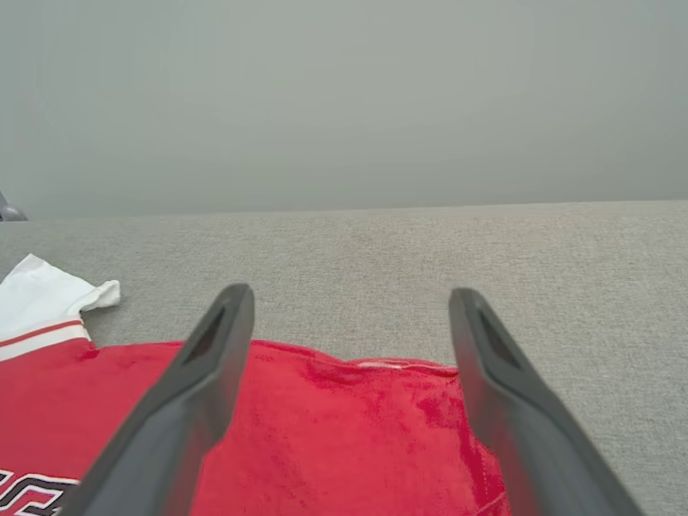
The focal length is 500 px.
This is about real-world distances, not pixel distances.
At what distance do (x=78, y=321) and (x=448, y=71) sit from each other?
47.7cm

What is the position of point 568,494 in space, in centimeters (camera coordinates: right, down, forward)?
(2.9, 3.1, 6.4)

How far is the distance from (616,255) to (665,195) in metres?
0.34

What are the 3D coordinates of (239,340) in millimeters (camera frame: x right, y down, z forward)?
(-20, 16, 93)

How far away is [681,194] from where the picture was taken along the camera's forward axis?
62.8cm

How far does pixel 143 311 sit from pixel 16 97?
554mm

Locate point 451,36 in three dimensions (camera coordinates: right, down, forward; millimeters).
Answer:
(123, -253, 561)

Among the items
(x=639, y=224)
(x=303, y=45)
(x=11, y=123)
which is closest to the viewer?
(x=639, y=224)

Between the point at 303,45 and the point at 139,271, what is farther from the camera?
the point at 303,45

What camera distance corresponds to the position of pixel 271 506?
23.5 centimetres

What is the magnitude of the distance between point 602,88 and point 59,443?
2.041 feet

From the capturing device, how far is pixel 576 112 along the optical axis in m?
0.59

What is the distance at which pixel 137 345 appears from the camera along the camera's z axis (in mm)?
326

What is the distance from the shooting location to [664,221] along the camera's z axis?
0.41 meters

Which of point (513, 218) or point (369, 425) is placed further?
point (513, 218)

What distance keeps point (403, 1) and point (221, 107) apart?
10.74 inches

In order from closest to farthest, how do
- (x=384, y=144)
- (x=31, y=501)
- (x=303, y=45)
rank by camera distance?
(x=31, y=501) → (x=303, y=45) → (x=384, y=144)

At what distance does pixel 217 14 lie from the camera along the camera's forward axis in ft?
1.93

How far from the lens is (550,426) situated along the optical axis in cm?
7.3

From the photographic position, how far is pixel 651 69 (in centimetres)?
54.5

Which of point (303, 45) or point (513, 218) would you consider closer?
point (513, 218)

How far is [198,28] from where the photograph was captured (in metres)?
0.60

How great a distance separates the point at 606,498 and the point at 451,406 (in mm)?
210
